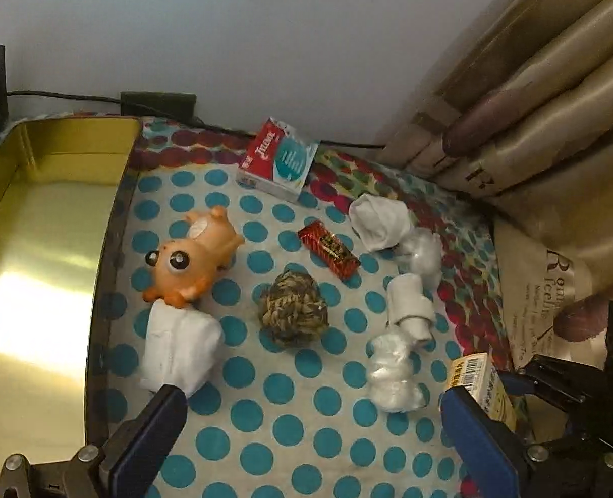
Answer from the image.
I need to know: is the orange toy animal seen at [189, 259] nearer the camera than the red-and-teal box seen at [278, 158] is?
yes
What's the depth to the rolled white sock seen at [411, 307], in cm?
26.1 cm
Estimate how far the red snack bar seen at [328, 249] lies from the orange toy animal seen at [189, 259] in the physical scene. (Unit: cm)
13.3 cm
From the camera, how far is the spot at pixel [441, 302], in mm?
329 mm
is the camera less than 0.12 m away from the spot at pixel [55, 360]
no
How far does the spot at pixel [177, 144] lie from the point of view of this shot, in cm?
31.4 cm
